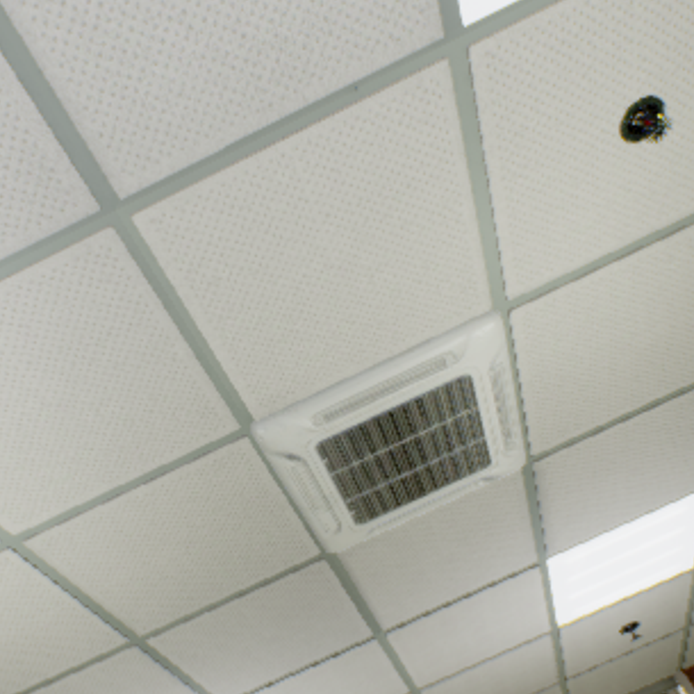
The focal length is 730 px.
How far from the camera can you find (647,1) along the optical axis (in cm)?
214

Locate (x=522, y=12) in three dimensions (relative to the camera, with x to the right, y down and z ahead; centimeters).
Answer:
(45, -86, 204)

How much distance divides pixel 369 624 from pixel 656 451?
173 cm

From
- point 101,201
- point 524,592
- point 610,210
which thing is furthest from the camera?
point 524,592

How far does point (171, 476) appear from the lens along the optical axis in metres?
2.66

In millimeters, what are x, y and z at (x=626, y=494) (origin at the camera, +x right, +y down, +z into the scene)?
(1442, 792, 3921)

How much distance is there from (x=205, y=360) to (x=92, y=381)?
0.37 meters

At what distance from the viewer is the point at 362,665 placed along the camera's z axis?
423 cm

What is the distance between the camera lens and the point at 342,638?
392 cm

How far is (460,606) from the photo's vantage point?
13.6ft

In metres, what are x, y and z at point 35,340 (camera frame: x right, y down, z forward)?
(-0.93, -0.02, 2.09)

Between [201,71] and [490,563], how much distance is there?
3.01 m

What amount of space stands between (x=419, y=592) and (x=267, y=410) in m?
1.80

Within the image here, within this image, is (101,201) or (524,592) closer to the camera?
(101,201)

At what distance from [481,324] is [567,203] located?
1.60 ft

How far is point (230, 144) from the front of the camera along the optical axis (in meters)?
1.96

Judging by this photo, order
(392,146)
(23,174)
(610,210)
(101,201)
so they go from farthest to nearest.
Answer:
(610,210) > (392,146) > (101,201) > (23,174)

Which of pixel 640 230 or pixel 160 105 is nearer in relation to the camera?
pixel 160 105

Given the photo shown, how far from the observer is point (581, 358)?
3.05 metres

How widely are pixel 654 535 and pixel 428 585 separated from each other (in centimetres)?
143

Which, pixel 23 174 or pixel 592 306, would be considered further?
pixel 592 306

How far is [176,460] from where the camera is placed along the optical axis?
2.63 meters

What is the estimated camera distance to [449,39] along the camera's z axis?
201 cm
